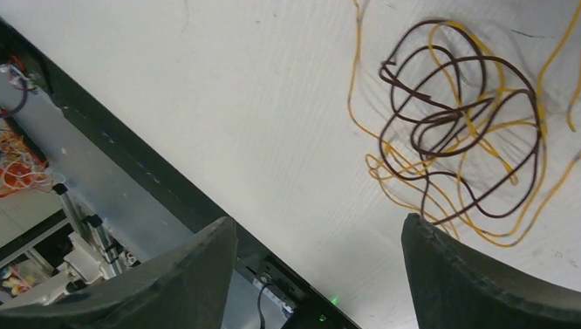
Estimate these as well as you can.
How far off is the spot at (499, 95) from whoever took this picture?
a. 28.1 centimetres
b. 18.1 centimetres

b

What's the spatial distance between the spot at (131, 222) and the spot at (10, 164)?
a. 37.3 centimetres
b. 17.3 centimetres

a

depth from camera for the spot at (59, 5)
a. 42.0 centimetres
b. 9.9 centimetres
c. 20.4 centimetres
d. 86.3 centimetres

a

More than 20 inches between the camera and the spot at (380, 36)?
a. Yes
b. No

b

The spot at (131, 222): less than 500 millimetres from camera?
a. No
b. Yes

a

